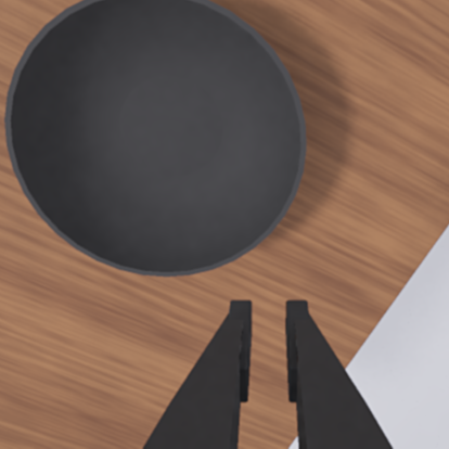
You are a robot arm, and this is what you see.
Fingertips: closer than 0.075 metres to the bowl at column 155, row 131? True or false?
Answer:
false
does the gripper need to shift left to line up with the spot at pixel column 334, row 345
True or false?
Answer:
false
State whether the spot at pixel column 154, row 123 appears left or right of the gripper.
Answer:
left
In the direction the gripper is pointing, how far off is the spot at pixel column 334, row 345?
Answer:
approximately 17.7 centimetres
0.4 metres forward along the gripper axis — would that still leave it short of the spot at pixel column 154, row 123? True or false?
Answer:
false
